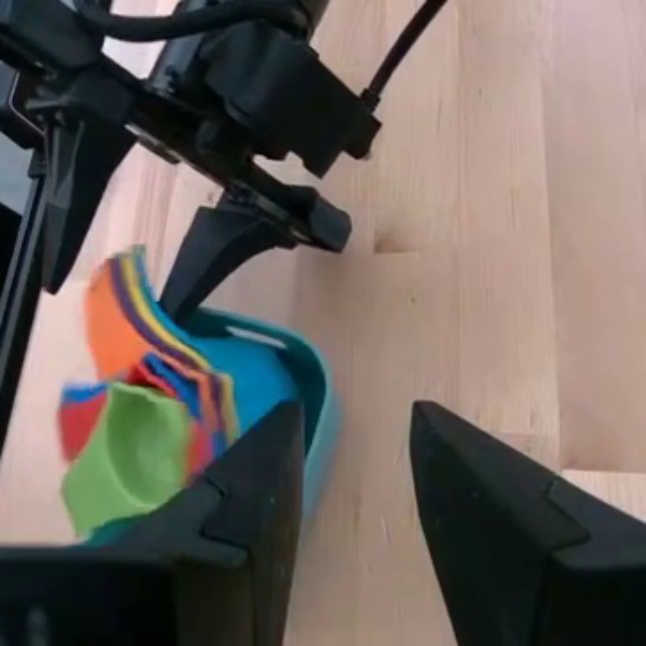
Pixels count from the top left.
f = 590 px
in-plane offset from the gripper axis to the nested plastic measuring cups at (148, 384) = left by 83 mm, down by 70 mm
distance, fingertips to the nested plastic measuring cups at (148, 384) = 186 mm
